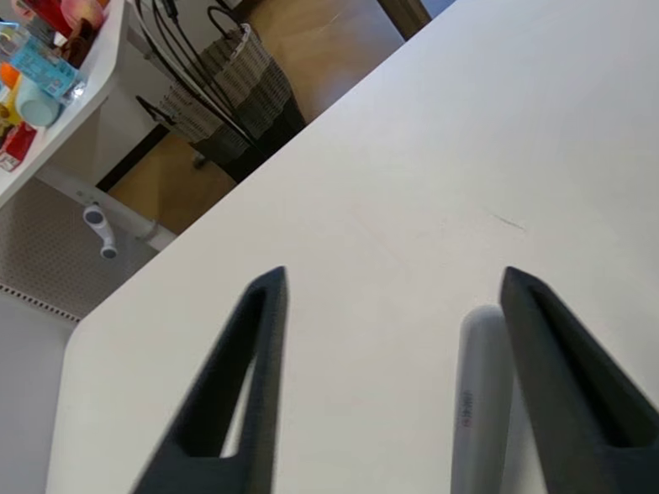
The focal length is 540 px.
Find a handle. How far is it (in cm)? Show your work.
Pixel: (482, 412)
Edges: (456, 411), (510, 415)
Apparent size = √((510 − 456)² + (415 − 411)²) = 54 px
Actual size ≈ 2.2 cm
Depth = focal length × actual size ÷ apparent size = 540 × 2.2 ÷ 54 = 22.0 cm
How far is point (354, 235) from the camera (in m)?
0.364
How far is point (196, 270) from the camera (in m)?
0.469
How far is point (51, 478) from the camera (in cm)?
46.5
